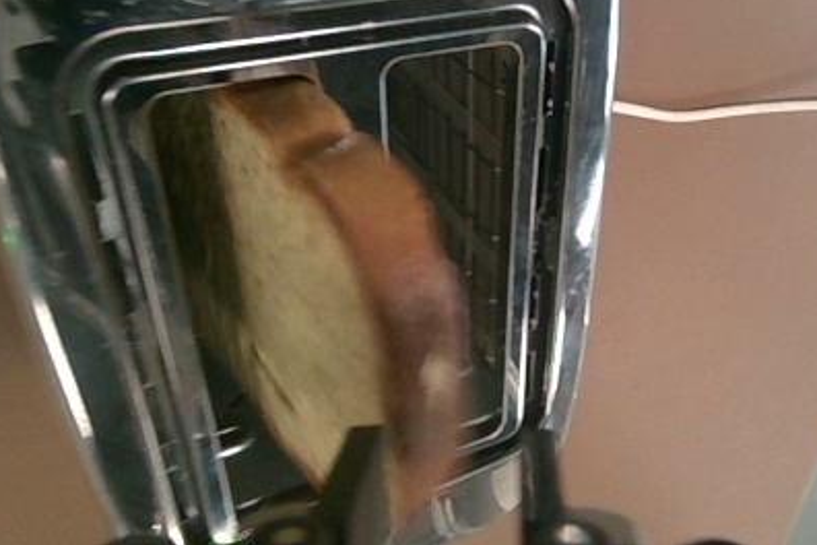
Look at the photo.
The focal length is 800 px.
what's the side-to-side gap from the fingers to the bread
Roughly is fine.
Left: 3 centimetres
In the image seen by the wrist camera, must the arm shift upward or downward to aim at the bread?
Up
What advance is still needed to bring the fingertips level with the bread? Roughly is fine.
Around 1 centimetre
